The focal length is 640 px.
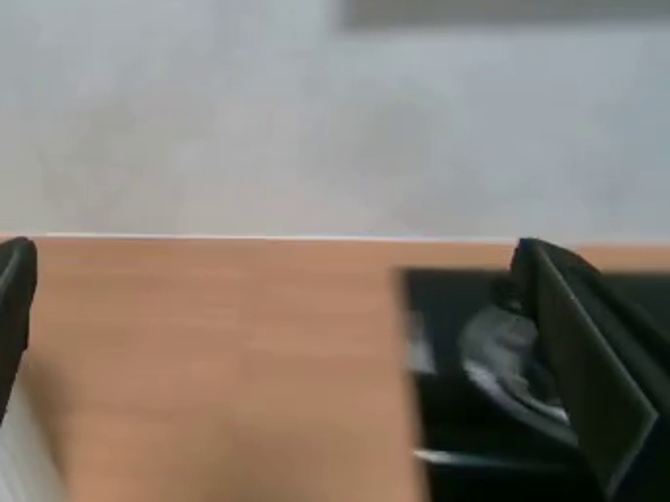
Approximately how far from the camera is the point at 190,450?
0.62m

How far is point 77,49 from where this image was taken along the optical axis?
2.618 ft

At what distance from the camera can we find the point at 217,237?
37.91 inches

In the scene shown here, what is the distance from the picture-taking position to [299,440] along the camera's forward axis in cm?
64.0

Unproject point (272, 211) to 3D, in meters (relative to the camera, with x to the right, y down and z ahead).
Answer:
(-0.096, -0.057, 0.936)

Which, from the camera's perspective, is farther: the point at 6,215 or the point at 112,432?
the point at 6,215

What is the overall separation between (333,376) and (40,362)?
35.3cm

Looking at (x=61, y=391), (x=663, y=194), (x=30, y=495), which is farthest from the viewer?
(x=663, y=194)

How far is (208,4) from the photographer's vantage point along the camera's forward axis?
773 millimetres

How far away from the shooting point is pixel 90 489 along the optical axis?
1.893 feet

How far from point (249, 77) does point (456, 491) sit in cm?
54.7

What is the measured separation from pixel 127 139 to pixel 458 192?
468 millimetres

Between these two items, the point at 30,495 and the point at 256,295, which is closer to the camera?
the point at 30,495

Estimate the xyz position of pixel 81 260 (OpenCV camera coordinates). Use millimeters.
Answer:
(-382, 15, 907)

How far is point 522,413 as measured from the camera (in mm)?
679

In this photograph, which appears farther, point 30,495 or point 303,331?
point 303,331

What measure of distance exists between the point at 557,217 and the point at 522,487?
1.482 feet

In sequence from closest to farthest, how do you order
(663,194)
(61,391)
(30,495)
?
(30,495) → (61,391) → (663,194)

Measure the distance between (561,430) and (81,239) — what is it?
2.359ft

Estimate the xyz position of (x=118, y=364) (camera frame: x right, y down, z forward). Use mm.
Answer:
(-259, 136, 724)

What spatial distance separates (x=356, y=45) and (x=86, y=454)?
0.57 m

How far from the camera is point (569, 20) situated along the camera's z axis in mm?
797

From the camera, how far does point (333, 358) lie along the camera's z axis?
743 mm
